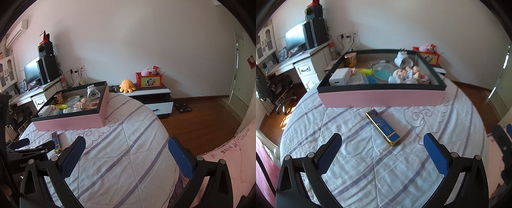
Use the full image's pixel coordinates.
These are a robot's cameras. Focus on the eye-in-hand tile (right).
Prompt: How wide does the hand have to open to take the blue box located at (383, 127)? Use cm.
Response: Approx. 2.1 centimeters.

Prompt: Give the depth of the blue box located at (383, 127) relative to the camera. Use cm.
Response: Approx. 16.2 centimeters.

